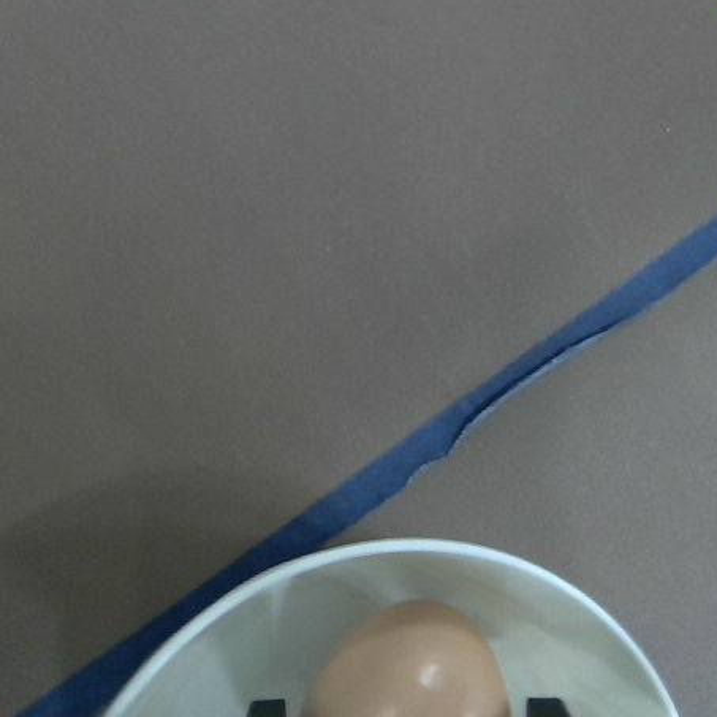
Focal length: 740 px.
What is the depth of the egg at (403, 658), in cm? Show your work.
Actual size ≈ 3.6 cm
Opposite edges: (330, 658), (494, 658)
Apparent size = 494 − 330 = 164 px
Distance from the camera = focal length × actual size / apparent size = 740 × 3.6 / 164 = 16.2 cm
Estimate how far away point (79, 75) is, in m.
0.170
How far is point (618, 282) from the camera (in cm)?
19.8
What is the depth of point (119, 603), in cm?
16.4
